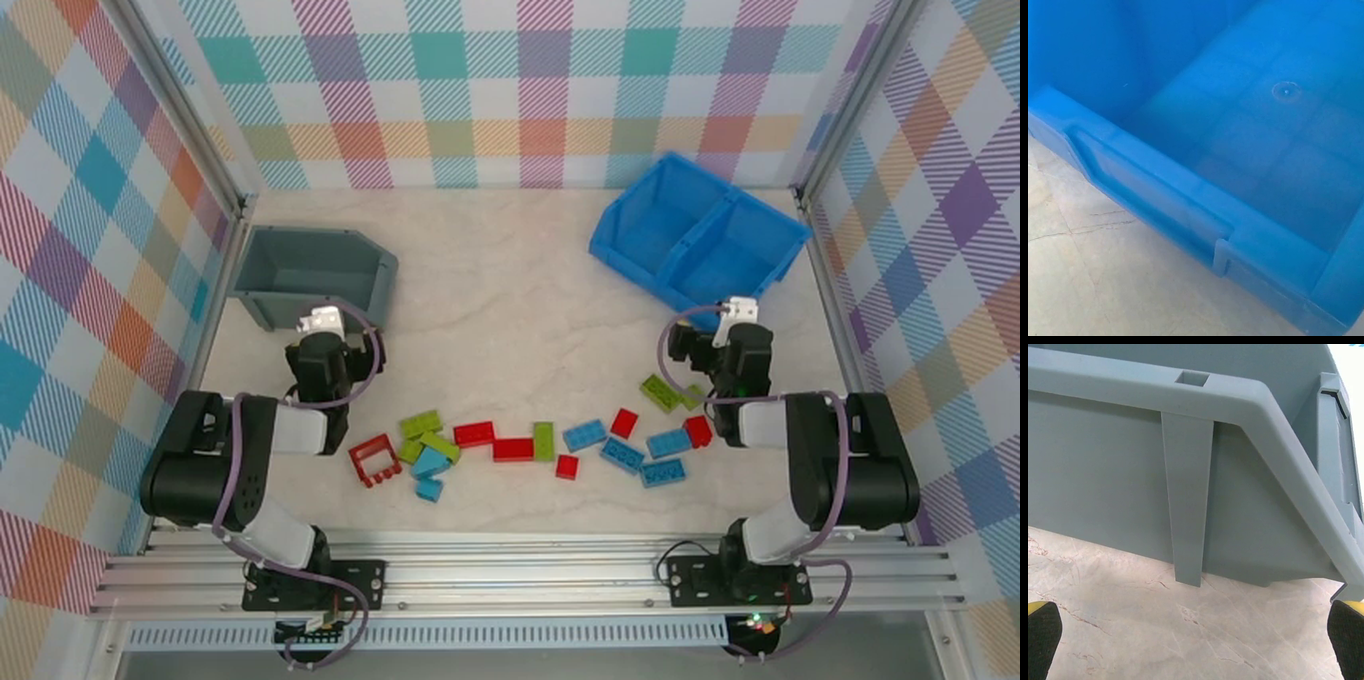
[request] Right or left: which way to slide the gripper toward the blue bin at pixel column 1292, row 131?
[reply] right
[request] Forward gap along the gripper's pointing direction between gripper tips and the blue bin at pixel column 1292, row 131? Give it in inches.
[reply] 4.5
